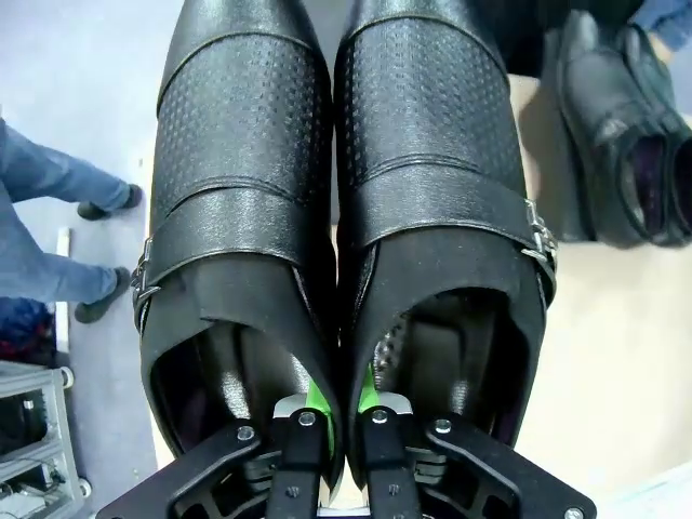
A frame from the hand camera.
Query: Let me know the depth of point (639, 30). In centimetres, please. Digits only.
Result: 31.6
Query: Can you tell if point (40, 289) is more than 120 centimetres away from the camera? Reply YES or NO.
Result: NO
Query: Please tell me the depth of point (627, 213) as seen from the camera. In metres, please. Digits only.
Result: 0.306
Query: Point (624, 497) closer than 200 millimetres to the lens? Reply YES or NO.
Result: NO
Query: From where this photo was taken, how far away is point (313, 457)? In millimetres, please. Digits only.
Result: 91
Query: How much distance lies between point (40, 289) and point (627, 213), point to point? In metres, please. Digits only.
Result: 1.171
